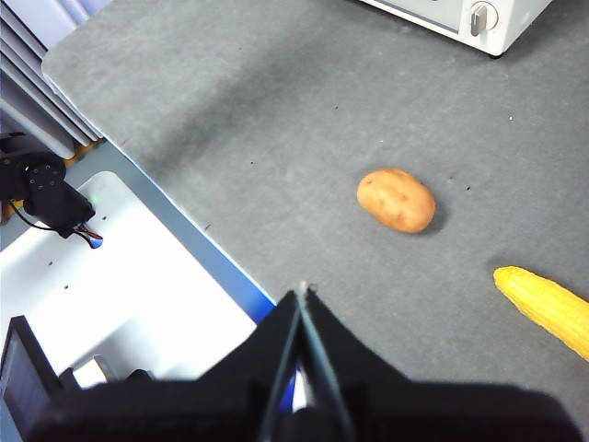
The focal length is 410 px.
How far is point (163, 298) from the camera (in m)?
0.505
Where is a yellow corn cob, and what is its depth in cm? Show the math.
Pixel: (547, 303)
Edge pixels: (536, 323), (562, 287)
Apparent size = √((562 - 536)² + (323 - 287)²) = 44 px
Actual size ≈ 4.1 cm
Depth = focal length × actual size / apparent size = 410 × 4.1 / 44 = 38.2 cm
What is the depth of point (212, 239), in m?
0.535
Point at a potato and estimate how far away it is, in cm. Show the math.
Pixel: (393, 195)
Edge pixels: (367, 175), (427, 224)
Apparent size = √((427 - 367)² + (224 - 175)²) = 77 px
Actual size ≈ 8.6 cm
Depth = focal length × actual size / apparent size = 410 × 8.6 / 77 = 45.8 cm
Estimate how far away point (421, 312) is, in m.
0.441
